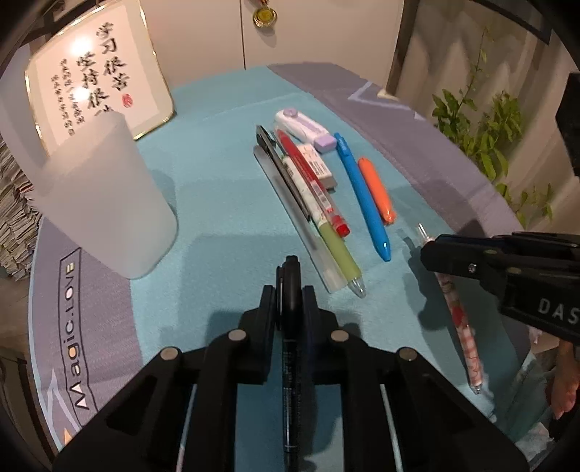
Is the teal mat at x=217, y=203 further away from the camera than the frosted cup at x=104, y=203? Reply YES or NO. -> YES
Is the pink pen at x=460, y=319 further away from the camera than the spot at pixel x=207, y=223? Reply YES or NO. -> NO
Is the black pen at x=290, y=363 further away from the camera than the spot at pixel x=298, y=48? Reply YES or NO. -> NO
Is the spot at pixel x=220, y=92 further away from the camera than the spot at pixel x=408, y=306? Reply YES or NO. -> YES
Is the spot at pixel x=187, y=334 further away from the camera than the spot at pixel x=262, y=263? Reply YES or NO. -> NO
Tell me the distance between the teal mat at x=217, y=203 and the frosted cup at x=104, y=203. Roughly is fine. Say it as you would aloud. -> nine centimetres
